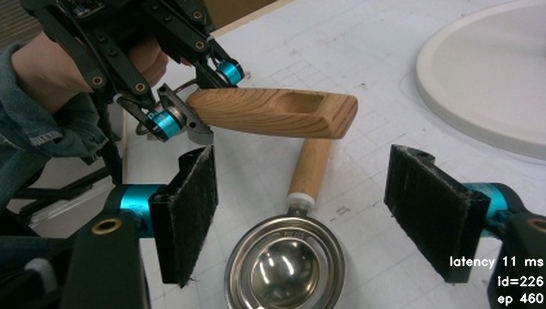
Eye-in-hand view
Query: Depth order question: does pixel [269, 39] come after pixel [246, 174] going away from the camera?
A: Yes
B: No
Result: A
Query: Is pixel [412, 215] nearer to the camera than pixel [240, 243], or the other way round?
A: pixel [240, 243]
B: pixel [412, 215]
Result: B
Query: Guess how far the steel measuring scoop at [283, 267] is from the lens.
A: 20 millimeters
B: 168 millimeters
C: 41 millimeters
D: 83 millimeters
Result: B
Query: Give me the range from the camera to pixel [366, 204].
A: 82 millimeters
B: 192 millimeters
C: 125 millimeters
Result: B
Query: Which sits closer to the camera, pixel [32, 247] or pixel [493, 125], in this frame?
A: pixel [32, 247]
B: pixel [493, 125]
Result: B
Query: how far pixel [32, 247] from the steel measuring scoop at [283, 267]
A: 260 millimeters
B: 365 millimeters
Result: B
